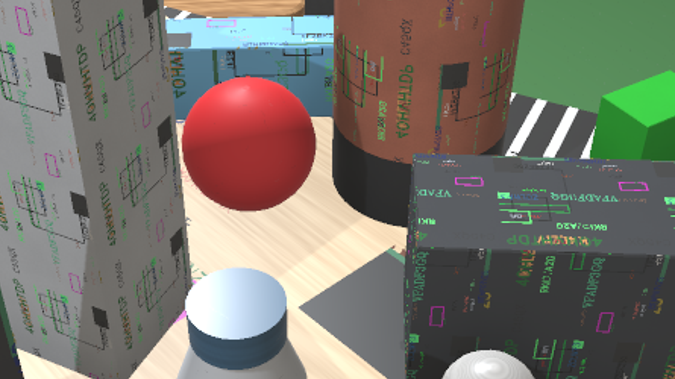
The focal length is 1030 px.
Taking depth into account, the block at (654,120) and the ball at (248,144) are 8.2 inches apart.
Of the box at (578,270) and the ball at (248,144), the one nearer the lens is the box.
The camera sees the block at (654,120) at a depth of 20.6 inches.
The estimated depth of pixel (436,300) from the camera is 15.8 inches.
